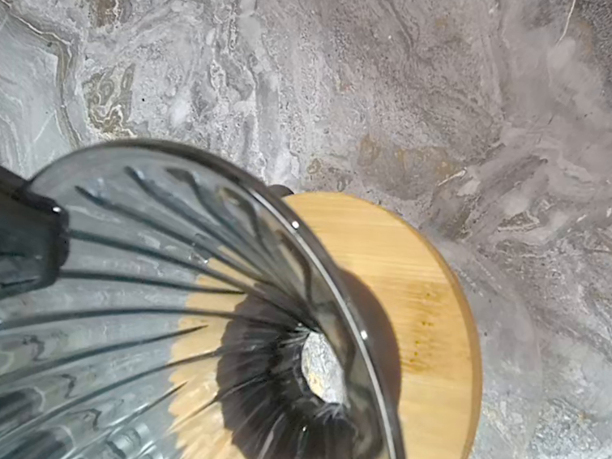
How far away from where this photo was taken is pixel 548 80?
249 millimetres

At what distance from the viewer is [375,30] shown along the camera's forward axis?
0.303m

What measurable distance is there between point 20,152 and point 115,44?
0.357ft

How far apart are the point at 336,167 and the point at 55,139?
231 millimetres

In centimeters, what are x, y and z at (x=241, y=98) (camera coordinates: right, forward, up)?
(-3.7, 34.5, 7.6)

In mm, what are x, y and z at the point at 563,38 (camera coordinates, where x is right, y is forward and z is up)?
(126, 248, 87)

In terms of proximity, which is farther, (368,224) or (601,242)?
(601,242)

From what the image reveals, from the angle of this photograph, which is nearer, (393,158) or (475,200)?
(475,200)

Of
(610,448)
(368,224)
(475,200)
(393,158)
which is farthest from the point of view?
(393,158)

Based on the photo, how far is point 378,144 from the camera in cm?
29.2

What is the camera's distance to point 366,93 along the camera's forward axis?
300 mm

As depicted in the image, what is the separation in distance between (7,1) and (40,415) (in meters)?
0.436

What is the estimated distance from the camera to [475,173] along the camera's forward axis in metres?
0.262

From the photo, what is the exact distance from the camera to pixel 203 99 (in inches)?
14.18

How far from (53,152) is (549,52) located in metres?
0.344

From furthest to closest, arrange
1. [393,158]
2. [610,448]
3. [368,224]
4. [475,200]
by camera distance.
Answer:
[393,158] → [475,200] → [610,448] → [368,224]

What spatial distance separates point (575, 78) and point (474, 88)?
0.162ft

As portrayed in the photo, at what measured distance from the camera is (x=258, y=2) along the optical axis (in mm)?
348

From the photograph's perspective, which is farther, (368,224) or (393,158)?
(393,158)

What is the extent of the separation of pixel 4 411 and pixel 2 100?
38.6cm

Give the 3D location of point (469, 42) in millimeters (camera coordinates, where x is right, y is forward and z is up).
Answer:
(86, 273, 92)

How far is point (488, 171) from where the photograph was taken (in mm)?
259

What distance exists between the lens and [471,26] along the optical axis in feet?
0.897
